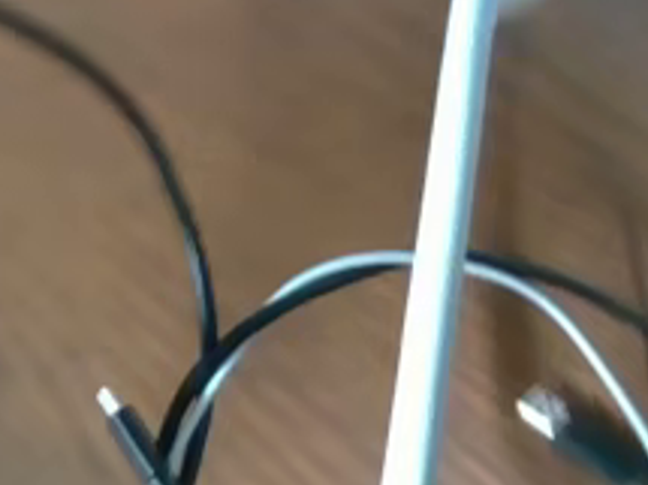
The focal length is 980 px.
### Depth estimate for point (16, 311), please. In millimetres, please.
Point (16, 311) sits about 433 millimetres away.

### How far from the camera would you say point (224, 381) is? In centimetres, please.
About 36.7 centimetres.

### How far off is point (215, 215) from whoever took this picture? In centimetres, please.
39.6 centimetres or so.

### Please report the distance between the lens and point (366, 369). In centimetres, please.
The depth is 34.0 centimetres.

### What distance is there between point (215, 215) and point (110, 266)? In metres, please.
Around 0.054 metres.

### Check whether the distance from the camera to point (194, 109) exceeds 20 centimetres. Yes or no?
yes

